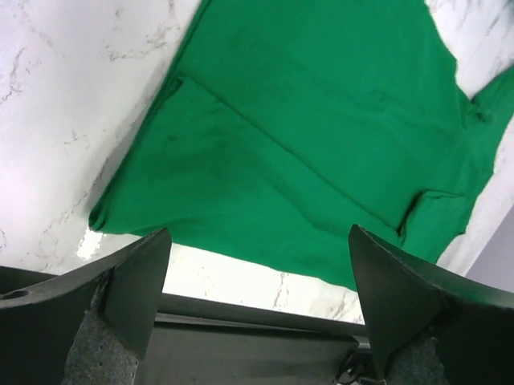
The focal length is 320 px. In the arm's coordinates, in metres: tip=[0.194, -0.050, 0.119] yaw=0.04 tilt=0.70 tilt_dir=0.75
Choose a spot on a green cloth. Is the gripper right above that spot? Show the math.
Green cloth: pixel (303, 120)
Going straight down, the gripper lands at: (180, 167)
Gap right in the picture ≈ 0.120 m
Gap up in the picture ≈ 0.018 m
Picture right, in the arm's axes = (cos(yaw), sin(yaw)) = (cos(0.04), sin(0.04)) = (0.999, 0.040)
Picture up, in the arm's axes = (-sin(yaw), cos(yaw)) = (-0.040, 0.999)
Move = gap right × picture right + gap up × picture up = 0.120 × (0.999, 0.040) + 0.018 × (-0.040, 0.999) = (0.119, 0.023) m
Target = tip + move = (0.194, -0.050) + (0.119, 0.023) = (0.313, -0.027) m
Length of the move = √(0.119² + 0.023²) = 0.121 m
Lined up (within 0.02 m)? 0.121 ≥ 0.02, so no
